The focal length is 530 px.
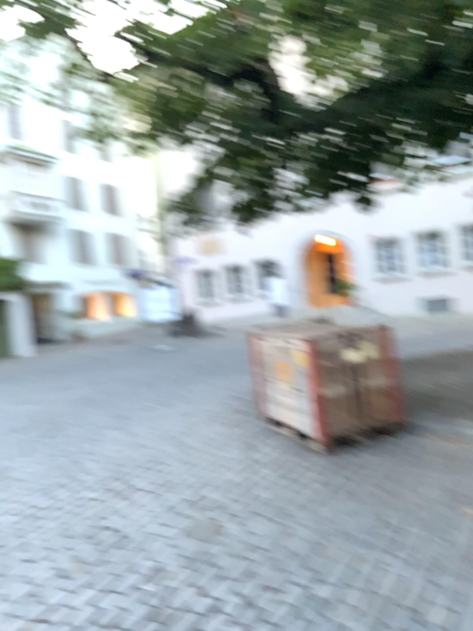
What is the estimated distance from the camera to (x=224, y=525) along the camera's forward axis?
3180mm

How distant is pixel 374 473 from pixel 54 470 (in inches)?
101

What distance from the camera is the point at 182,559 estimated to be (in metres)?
2.83

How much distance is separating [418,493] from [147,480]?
6.45ft

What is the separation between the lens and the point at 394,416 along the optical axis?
4367mm

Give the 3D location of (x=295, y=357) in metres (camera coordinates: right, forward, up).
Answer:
(0.52, 4.61, -0.42)

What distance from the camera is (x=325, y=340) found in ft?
15.1

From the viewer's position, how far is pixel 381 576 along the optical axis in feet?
8.02

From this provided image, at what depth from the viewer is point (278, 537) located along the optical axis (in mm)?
2951

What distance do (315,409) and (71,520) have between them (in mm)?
2088

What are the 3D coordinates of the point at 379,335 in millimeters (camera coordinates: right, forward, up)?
(1208, 4449, -223)

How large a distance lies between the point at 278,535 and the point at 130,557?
829 millimetres

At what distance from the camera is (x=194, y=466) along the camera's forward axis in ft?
14.0

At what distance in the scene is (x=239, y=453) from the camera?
451 cm

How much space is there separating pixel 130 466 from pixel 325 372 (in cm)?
184

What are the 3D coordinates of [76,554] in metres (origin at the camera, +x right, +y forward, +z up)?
(-0.91, 3.02, -1.40)

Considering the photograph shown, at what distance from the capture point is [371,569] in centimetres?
252
